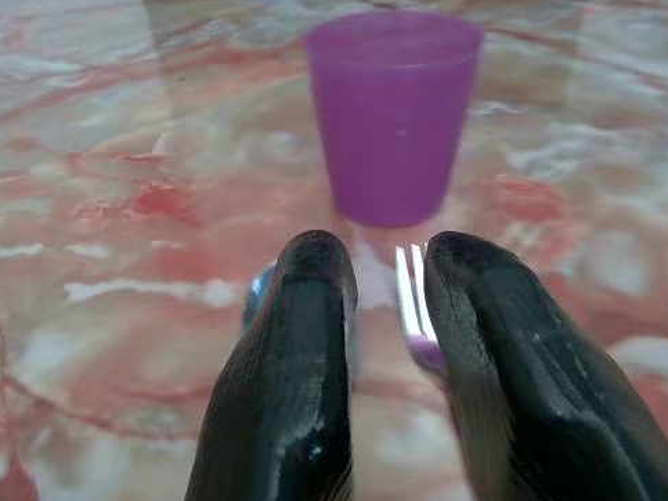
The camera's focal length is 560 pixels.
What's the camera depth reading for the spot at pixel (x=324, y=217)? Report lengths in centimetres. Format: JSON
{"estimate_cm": 26.0}

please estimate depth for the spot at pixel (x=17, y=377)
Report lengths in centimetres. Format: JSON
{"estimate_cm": 19.5}

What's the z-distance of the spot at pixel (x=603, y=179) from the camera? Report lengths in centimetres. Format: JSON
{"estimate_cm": 27.8}

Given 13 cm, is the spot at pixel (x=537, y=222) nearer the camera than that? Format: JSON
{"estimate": false}

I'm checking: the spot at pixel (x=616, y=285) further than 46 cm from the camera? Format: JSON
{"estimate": false}

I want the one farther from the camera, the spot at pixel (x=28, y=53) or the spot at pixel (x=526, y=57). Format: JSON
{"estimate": "spot at pixel (x=28, y=53)"}

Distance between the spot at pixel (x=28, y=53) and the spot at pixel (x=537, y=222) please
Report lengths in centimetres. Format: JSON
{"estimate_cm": 47.6}

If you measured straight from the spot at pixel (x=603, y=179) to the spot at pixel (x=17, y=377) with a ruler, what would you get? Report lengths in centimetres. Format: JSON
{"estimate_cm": 27.1}

